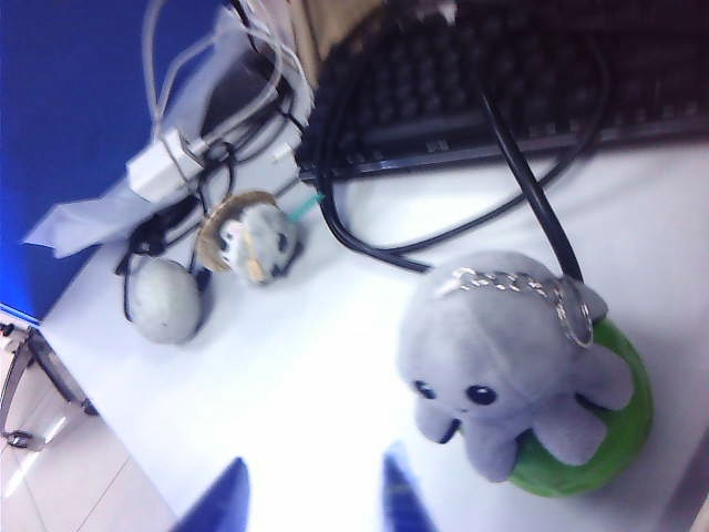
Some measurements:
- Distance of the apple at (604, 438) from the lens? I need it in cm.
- around 16.3 cm
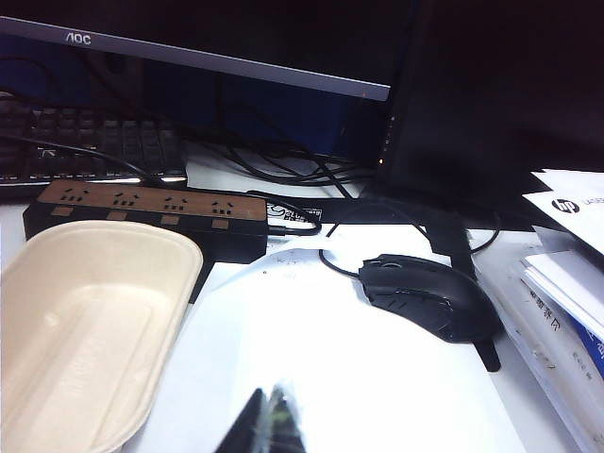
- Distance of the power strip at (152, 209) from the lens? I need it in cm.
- around 37.4 cm
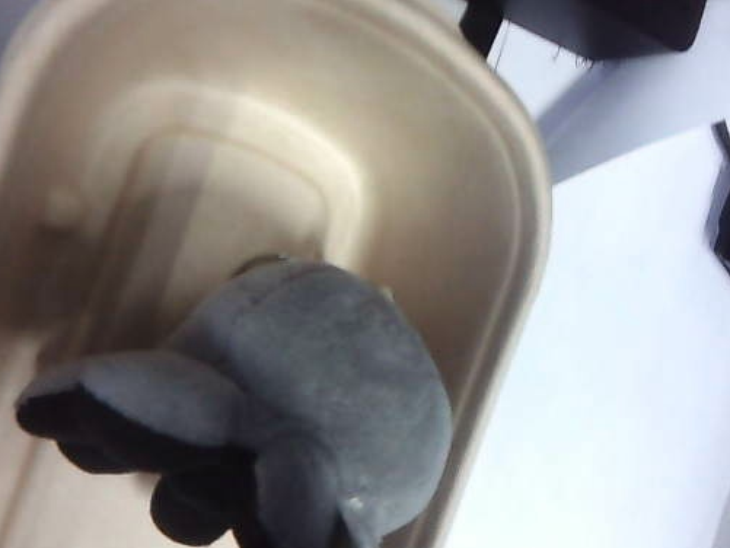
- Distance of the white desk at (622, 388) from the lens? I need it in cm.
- around 25.2 cm
